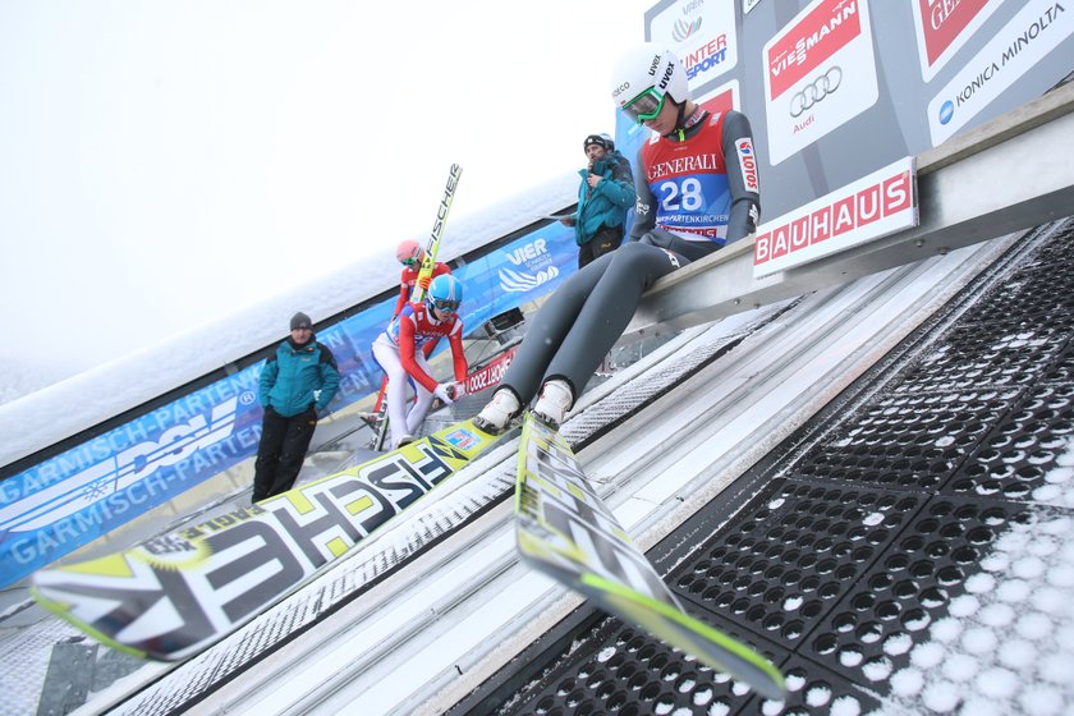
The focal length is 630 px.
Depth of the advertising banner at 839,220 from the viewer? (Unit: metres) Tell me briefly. Estimated at 1.80 m.
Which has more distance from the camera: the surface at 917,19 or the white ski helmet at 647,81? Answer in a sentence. That would be the surface at 917,19.
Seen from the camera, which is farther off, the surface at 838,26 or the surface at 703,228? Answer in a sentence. The surface at 838,26 sits farther back.
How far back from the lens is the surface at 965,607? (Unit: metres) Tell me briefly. 1.11 m or so.
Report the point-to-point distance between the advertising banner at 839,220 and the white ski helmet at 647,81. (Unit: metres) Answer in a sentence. It's about 1.15 m.
